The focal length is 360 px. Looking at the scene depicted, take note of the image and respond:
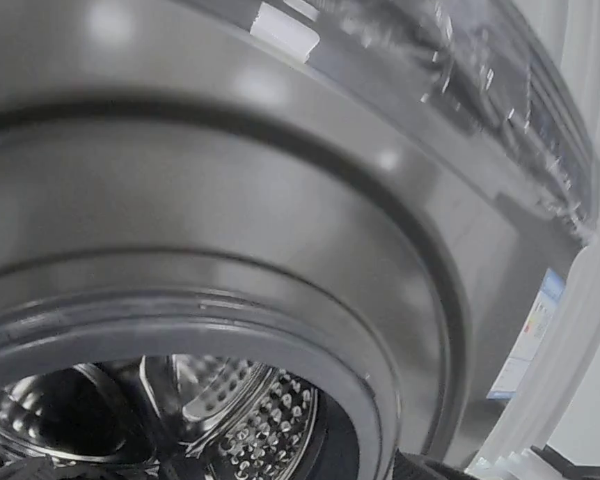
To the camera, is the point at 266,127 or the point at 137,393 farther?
the point at 137,393

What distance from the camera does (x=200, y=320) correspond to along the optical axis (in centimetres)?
13.3

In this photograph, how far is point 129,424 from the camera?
1.399 feet

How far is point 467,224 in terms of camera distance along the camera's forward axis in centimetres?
19.4

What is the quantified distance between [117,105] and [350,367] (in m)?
0.161

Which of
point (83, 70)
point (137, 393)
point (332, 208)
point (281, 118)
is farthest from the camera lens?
point (137, 393)

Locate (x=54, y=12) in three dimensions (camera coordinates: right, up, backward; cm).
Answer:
(-6.7, 6.9, -8.1)

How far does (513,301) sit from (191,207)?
0.236 meters

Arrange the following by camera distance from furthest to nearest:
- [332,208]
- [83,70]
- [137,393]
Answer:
[137,393], [332,208], [83,70]

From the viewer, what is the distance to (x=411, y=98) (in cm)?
15.1

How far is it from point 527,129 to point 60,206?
0.234m

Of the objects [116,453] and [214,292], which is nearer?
[214,292]

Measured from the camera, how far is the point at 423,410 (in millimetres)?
239

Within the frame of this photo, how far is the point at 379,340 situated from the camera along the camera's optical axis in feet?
0.651

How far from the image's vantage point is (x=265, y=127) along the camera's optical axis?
0.127m

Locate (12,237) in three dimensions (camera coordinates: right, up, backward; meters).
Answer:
(-0.094, 0.003, -0.096)

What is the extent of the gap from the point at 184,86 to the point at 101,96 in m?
0.026

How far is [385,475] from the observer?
9.74 inches

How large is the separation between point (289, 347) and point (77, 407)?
1.351ft

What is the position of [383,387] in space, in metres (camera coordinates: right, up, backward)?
(0.053, -0.087, -0.210)

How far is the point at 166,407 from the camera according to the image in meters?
0.451

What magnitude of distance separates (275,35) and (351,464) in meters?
0.253
